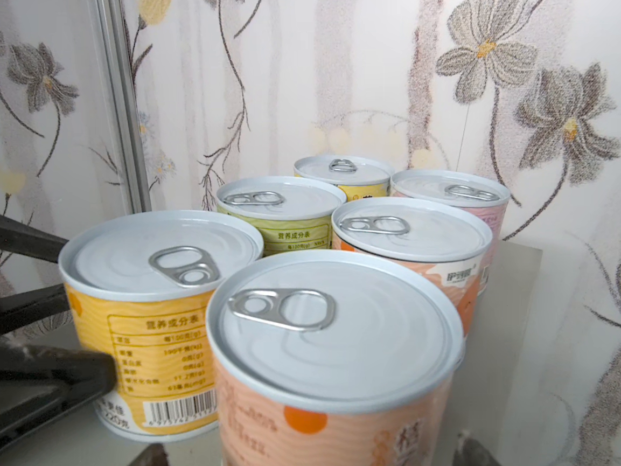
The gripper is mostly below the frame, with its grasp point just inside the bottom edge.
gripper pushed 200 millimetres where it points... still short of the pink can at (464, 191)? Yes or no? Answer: No.
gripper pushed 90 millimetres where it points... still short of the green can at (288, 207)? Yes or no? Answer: Yes.
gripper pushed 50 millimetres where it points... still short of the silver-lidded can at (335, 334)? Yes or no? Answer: No.
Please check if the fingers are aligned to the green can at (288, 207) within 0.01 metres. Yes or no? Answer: No.
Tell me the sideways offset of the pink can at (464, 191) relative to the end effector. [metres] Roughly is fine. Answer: I'd say 0.10 metres right.
